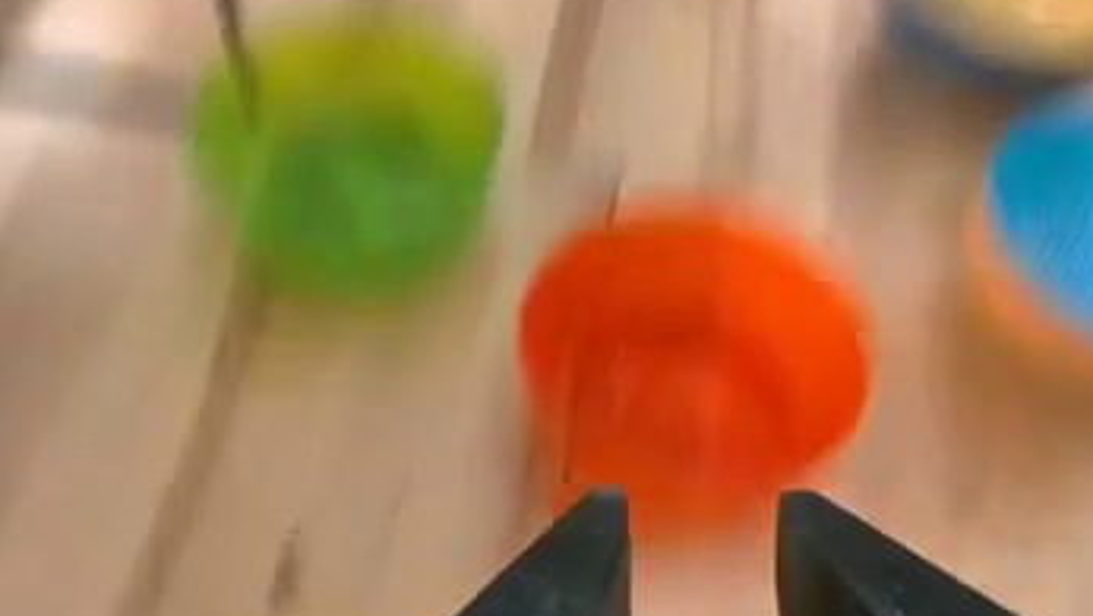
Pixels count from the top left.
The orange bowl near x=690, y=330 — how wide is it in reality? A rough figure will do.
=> about 12cm
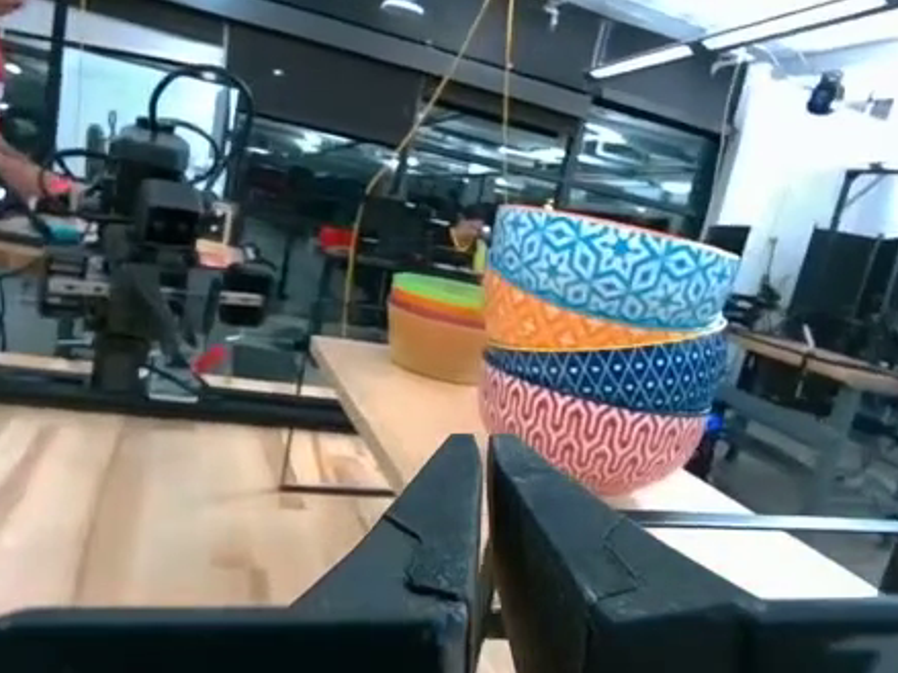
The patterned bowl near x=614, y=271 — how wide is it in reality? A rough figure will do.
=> about 4cm
